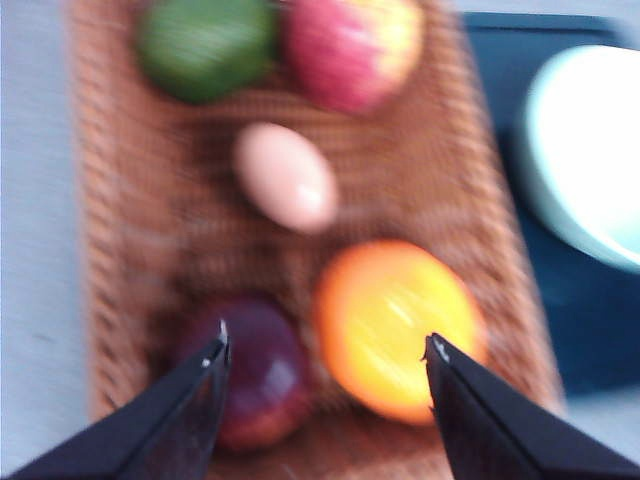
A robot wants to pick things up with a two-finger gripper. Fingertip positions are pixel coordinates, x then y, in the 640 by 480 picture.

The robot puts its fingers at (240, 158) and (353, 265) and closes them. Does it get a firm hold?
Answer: No

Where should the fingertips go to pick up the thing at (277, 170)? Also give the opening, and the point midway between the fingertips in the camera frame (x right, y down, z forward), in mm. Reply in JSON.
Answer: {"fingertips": [[231, 213], [330, 167]], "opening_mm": 64, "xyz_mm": [-28, -28, 257]}

